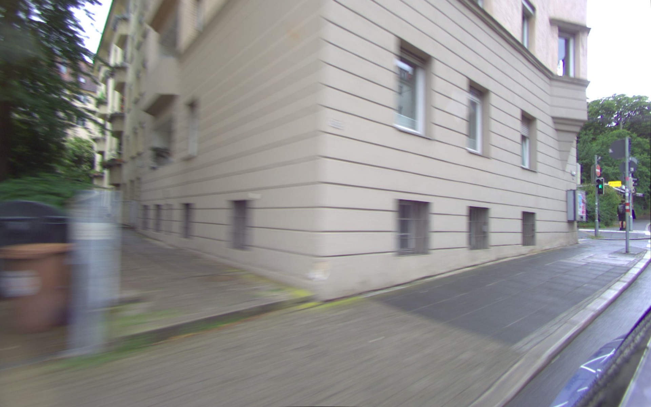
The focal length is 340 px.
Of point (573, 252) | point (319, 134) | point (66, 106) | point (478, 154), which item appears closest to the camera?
point (319, 134)

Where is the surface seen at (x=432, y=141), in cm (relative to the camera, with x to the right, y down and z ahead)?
(213, -106, 643)

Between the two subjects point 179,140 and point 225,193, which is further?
point 179,140

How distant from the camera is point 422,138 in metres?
6.20

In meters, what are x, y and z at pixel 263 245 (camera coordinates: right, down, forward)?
(-0.99, 0.75, 5.79)

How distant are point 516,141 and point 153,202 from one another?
11602 mm

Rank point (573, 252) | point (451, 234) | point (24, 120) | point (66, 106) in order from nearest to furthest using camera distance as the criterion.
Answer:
point (451, 234), point (573, 252), point (66, 106), point (24, 120)

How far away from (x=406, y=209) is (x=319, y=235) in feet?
9.18

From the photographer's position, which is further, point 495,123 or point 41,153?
point 41,153

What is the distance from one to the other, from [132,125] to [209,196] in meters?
14.7

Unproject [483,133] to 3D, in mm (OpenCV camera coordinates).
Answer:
(3942, -1537, 8164)

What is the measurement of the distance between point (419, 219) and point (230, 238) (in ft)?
12.6

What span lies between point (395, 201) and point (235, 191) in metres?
3.19

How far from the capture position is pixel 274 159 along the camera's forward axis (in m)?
5.65

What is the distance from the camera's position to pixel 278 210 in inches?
215

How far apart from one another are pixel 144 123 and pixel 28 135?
819cm

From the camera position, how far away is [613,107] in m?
41.2

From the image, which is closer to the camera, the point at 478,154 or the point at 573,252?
the point at 478,154

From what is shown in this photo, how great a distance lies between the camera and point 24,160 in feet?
56.3

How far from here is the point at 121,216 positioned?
2070 cm

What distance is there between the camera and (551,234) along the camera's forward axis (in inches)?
410

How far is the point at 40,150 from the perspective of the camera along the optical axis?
16.8m

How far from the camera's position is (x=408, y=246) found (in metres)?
6.73
